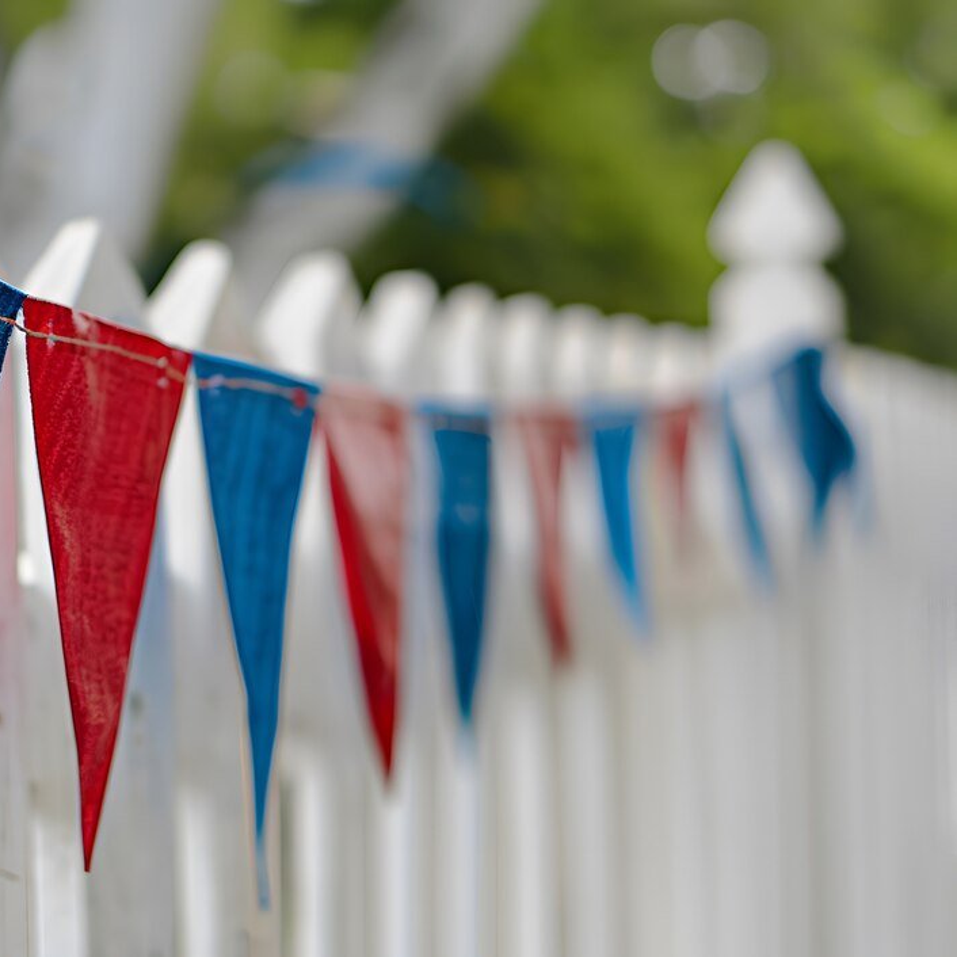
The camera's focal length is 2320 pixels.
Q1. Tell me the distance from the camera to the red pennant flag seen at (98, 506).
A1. Around 745 mm.

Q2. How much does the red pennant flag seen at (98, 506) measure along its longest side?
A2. Around 175 mm.

